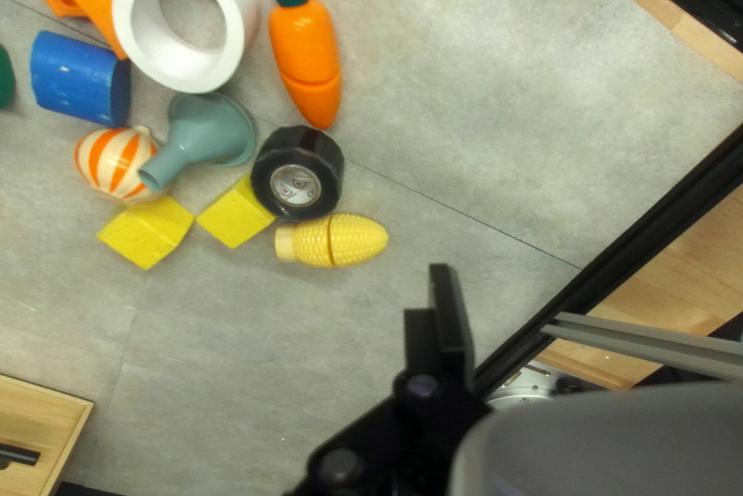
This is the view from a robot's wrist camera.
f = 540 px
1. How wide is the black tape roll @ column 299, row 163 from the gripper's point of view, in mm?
Around 54 millimetres
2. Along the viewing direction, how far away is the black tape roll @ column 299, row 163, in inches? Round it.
Around 13 inches
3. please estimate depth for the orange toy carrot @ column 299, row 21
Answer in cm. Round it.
Around 27 centimetres
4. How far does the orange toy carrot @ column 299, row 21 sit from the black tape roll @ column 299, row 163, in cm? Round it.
Around 8 centimetres
